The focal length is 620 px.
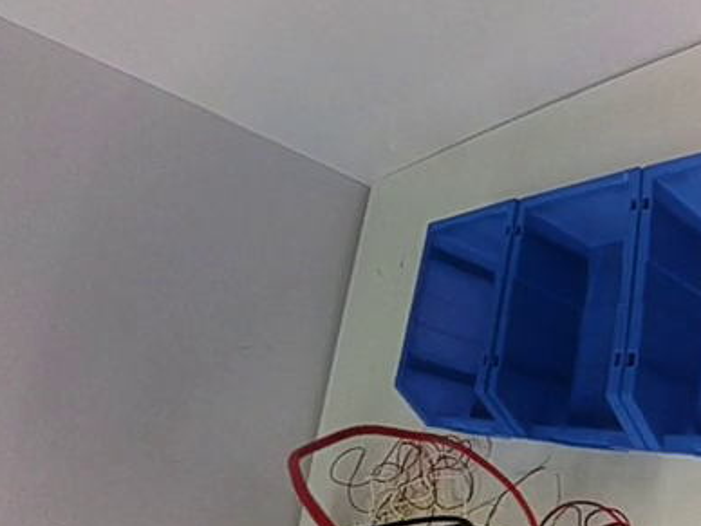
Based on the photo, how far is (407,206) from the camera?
1.035 m

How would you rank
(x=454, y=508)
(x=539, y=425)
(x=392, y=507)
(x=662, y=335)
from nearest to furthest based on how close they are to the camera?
(x=662, y=335), (x=539, y=425), (x=454, y=508), (x=392, y=507)

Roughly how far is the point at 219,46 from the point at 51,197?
0.340 metres

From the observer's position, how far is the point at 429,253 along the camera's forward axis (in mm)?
729

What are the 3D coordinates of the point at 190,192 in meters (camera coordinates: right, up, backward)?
(-0.265, 0.116, -1.003)

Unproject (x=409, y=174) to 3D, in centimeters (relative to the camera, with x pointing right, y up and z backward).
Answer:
(10.1, 15.3, -106.5)

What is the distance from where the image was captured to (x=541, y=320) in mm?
599

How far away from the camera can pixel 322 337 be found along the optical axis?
109.0cm

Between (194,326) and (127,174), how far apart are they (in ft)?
0.868

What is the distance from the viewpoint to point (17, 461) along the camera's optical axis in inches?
30.71

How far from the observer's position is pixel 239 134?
106.8 cm

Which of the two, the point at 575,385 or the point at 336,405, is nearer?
the point at 575,385

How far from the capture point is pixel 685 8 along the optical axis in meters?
0.570

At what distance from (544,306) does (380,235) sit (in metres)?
0.503

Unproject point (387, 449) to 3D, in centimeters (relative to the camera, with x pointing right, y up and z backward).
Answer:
(5.0, -26.2, -85.0)

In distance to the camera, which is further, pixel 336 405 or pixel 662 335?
pixel 336 405

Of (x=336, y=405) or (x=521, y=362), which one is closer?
(x=521, y=362)

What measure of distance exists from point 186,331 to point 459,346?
45.1cm

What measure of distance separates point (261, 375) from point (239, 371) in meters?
0.039

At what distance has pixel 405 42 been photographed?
0.765m

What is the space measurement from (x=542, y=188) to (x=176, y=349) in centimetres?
59.6

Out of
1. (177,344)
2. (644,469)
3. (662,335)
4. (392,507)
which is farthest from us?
(177,344)

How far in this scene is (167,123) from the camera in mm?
997
